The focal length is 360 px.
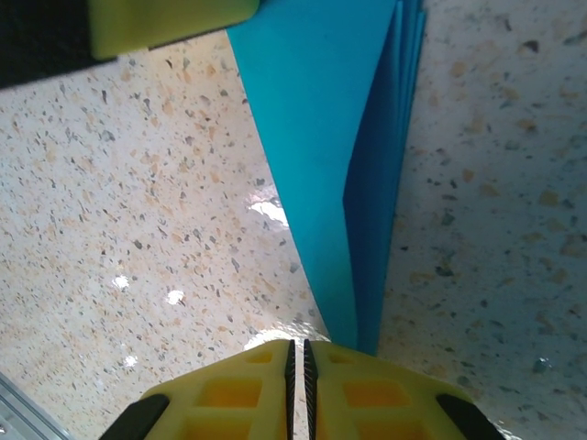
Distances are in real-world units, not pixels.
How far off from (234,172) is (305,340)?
0.046 metres

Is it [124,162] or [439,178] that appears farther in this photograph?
[124,162]

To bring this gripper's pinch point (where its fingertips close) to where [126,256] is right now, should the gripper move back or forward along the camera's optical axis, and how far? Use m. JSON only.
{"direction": "forward", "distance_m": 0.036}

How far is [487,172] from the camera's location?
0.064 m

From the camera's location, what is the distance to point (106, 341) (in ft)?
0.532

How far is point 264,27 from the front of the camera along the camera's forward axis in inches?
2.80

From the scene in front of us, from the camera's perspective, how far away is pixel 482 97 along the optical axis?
2.36 inches

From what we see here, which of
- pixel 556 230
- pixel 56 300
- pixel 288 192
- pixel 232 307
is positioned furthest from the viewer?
pixel 56 300

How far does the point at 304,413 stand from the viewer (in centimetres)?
11.2

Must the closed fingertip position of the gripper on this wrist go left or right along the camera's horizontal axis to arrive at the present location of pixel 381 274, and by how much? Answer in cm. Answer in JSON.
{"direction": "right", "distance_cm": 1.8}

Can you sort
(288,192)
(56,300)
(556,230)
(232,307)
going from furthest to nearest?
(56,300) → (232,307) → (288,192) → (556,230)

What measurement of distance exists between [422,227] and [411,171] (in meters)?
0.012

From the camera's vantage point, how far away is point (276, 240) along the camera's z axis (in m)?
0.093

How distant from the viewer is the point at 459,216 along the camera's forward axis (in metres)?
0.069

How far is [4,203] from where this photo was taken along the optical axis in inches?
6.42

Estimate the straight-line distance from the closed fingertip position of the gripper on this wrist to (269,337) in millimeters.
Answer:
17

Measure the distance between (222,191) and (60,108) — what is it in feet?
0.225

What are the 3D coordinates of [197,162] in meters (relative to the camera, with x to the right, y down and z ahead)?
(-0.026, -0.016, 0.096)

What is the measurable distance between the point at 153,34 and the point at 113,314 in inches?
5.30

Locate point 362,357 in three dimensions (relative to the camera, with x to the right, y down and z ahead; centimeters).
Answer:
(1.5, 2.9, 7.7)

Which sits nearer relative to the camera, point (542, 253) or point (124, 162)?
point (542, 253)

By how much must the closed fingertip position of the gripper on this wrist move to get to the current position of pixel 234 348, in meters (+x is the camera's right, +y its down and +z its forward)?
(-0.021, 0.007, 0.025)

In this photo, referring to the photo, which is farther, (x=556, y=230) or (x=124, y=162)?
(x=124, y=162)

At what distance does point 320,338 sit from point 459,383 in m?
0.035

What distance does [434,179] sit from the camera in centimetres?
6.9

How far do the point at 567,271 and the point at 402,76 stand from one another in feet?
0.149

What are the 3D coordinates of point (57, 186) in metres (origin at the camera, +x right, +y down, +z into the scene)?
(-0.090, -0.014, 0.135)
